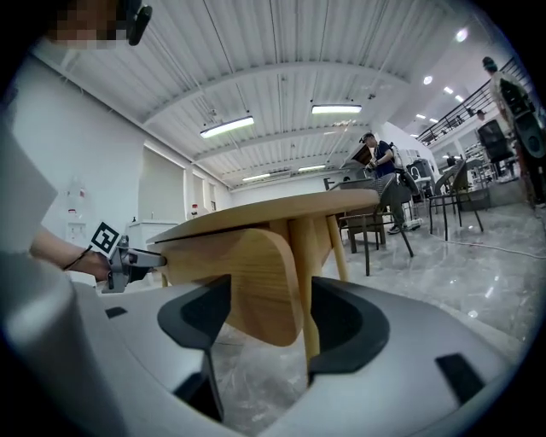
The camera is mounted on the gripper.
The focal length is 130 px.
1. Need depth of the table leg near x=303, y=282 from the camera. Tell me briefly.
Its depth is about 14 centimeters.
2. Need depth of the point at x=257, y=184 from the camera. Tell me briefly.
Its depth is about 554 centimeters.
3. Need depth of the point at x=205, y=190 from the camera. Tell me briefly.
Its depth is about 442 centimeters.
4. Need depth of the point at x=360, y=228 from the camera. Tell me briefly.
Its depth is about 123 centimeters.
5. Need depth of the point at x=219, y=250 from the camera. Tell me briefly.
Its depth is about 12 centimeters.
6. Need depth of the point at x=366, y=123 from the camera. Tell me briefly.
Its depth is about 292 centimeters.
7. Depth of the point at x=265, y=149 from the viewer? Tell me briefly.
That's 405 centimeters.
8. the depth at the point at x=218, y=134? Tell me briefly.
About 290 centimeters from the camera.
